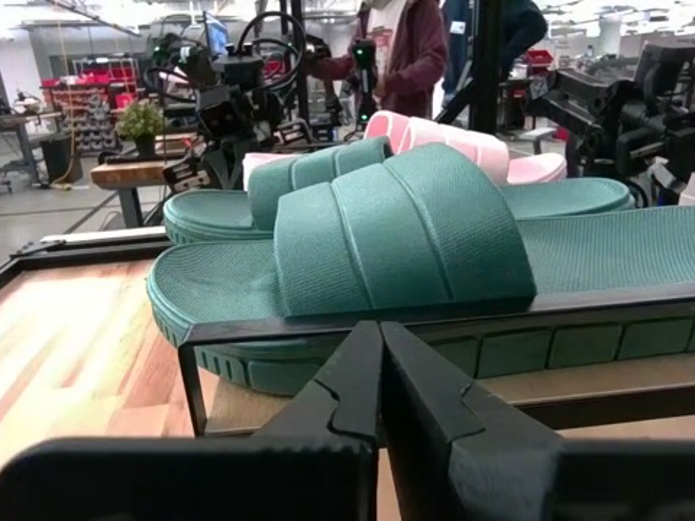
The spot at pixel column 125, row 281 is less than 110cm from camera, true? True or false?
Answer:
true
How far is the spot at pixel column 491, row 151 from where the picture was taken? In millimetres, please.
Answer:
353mm
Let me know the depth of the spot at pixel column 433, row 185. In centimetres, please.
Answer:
17.5cm
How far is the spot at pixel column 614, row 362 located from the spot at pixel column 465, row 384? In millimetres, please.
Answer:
127mm
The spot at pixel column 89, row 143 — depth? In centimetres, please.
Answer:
478.0cm
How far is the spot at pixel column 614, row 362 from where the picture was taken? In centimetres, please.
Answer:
17.0cm
